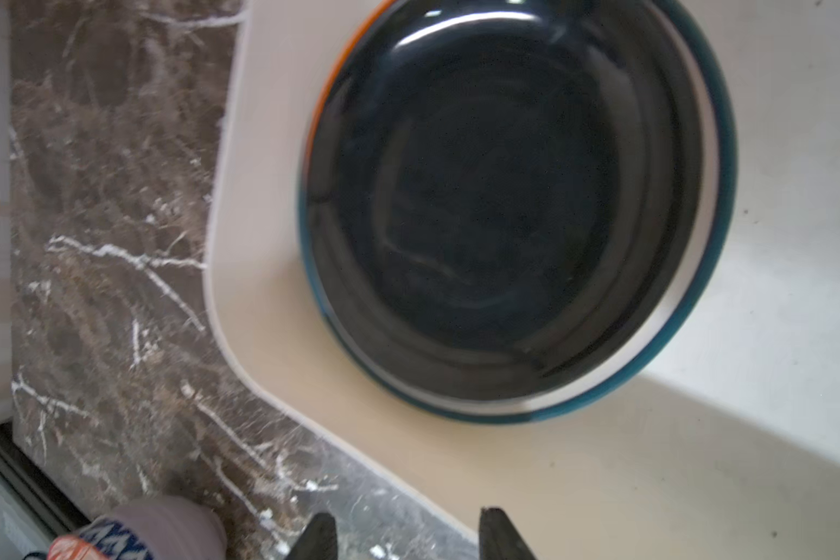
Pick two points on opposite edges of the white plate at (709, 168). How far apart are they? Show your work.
Physical size ≈ 16.8 cm
Opposite edges: (299, 212), (731, 212)
Size in the image = 731 − 299 = 432 px
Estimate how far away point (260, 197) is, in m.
0.176
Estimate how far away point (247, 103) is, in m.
0.151
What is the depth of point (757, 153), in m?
0.143
